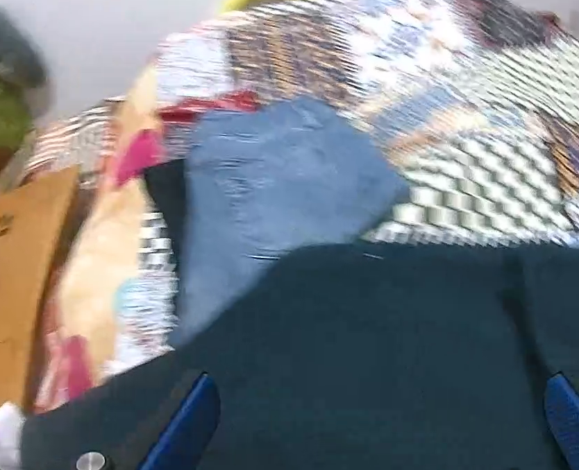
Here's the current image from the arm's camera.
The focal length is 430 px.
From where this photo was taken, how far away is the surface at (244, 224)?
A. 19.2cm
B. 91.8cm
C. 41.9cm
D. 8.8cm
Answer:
C
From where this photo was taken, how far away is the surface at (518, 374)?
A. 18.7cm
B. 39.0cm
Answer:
A
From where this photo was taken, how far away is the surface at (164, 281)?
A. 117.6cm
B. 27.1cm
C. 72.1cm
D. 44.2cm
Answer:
D
